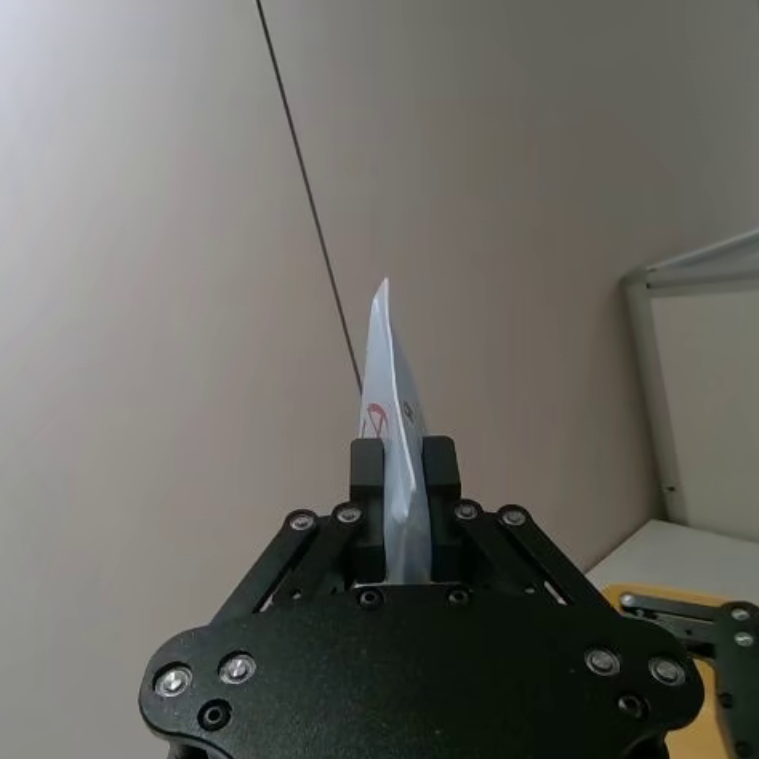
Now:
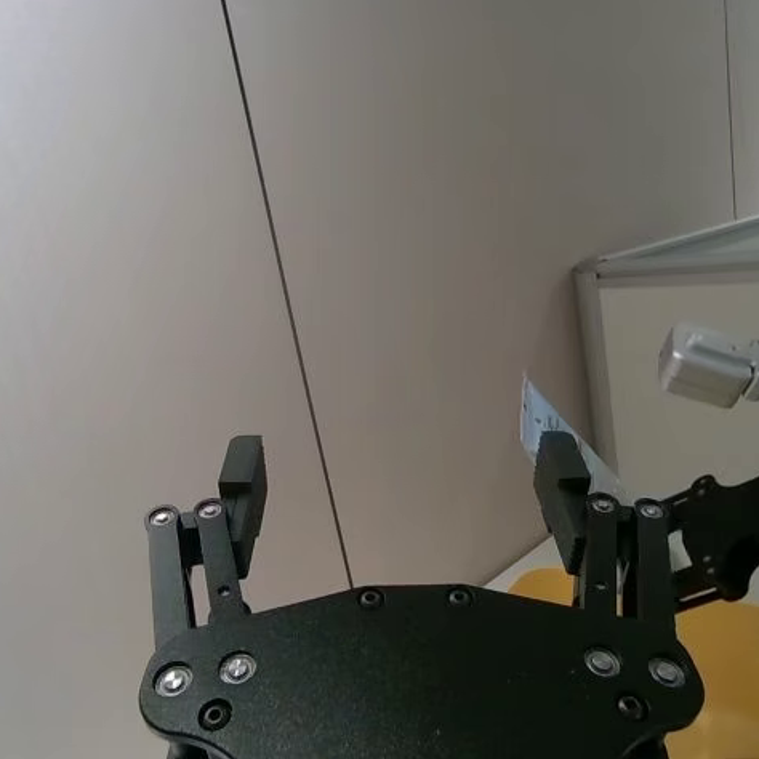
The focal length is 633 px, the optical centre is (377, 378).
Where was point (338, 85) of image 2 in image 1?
[387, 119]
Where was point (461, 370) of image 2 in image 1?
[515, 387]
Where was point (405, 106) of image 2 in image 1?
[451, 134]
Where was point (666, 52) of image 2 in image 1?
[706, 58]
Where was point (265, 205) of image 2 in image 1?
[322, 239]
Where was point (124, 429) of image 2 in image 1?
[198, 460]
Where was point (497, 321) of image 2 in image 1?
[547, 336]
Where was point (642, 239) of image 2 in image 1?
[689, 246]
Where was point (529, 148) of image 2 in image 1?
[572, 164]
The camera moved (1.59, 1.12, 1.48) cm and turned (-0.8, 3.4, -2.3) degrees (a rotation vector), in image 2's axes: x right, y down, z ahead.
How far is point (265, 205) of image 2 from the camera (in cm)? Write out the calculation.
Match in image 1: (322, 239)
Lens distortion: small
With the camera's turn undone = (322, 239) rotated by (0.8, -3.4, 2.3) degrees = (290, 226)
Shift in x = 290 - 265 = 25 px
Pixels from centre = 290 - 377 = -87 px
Depth = (focal length * move right - pixels from centre * move ahead) / shift = (633 * 1.59 - (-87) * 1.48) / 25 = (1006.47 - (-128.76)) / 25 = 1135.23 / 25 = 45.4 cm
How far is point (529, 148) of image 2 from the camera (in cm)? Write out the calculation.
Match in image 1: (572, 164)
Lens distortion: small
With the camera's turn undone = (572, 164) rotated by (0.8, -3.4, 2.3) degrees = (541, 165)
Shift in y = 165 - 148 = 17 px
Pixels from centre = 165 - 378 = -213 px
Depth = (focal length * move down - pixels from centre * move ahead) / shift = (633 * 1.12 - (-213) * 1.48) / 17 = (708.96 - (-315.24)) / 17 = 1024.2 / 17 = 60.2 cm
